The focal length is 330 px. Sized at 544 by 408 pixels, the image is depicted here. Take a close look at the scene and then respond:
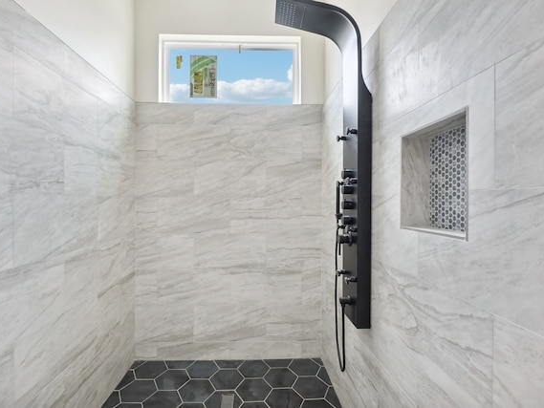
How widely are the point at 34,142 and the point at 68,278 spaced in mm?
668

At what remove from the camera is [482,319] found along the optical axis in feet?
2.70

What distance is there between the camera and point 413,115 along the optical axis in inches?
46.1

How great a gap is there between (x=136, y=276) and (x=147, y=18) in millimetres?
1973

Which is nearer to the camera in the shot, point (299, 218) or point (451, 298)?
point (451, 298)

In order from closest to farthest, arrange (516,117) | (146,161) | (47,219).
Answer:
(516,117), (47,219), (146,161)

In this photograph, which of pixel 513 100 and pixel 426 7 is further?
pixel 426 7

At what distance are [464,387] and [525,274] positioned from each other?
1.29ft

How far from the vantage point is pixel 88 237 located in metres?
1.79

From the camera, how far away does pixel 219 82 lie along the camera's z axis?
8.80 feet

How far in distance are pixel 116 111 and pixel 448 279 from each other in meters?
2.11

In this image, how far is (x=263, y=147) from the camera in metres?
2.56

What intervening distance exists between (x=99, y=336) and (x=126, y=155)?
3.94 feet

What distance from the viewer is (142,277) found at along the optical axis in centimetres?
250

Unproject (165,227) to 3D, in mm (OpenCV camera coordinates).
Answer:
(-816, 184, 2515)

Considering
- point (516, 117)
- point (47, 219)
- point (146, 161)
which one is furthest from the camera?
point (146, 161)

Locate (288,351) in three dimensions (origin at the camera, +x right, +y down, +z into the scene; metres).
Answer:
(0.12, 1.15, 2.58)

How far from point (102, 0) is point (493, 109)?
219 cm

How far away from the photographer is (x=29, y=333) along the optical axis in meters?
1.33

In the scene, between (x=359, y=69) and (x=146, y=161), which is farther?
(x=146, y=161)

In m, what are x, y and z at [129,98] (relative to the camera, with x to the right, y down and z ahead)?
(-1.03, -0.76, 2.37)

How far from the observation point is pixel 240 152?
8.35 ft

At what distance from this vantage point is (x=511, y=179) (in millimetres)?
736
